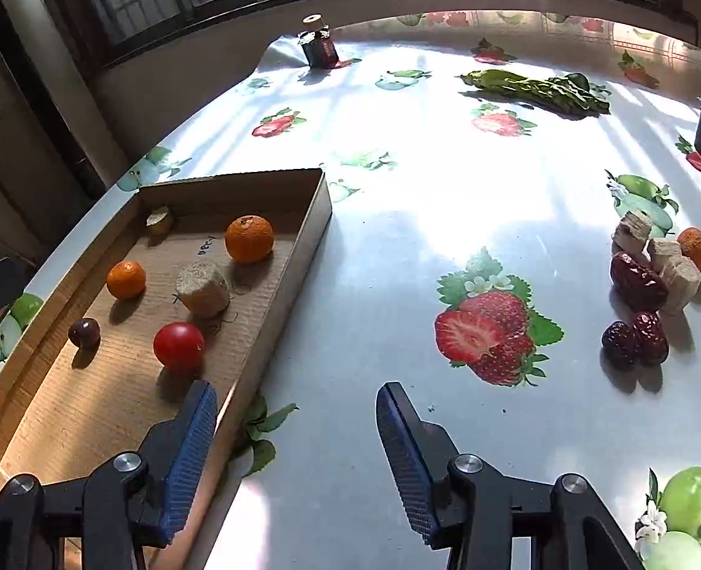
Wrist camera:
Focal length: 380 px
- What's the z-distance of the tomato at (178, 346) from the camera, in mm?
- 197 millimetres.
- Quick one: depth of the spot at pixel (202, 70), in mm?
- 1340 millimetres.
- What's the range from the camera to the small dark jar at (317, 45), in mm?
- 557 millimetres.
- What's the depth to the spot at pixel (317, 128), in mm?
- 406 millimetres.
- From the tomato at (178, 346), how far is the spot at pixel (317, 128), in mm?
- 307 millimetres.
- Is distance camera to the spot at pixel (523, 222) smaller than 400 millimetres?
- Yep.
